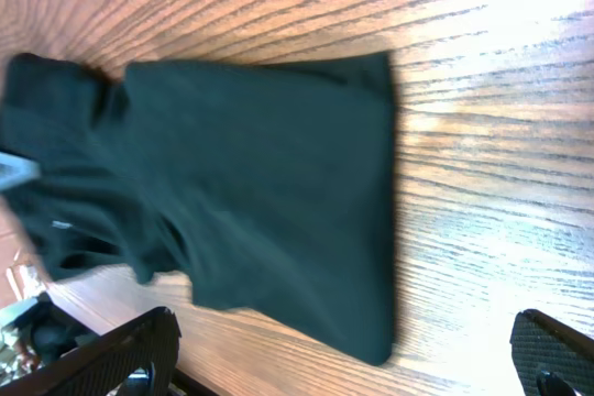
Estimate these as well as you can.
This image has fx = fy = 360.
left/right distance from the fingertips to the black T-shirt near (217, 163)
Use mm. No need to be exact.
left: 91 millimeters
How far should the end effector advance along its axis to be level with the black T-shirt? Use mm. No need to be exact.
about 165 millimeters
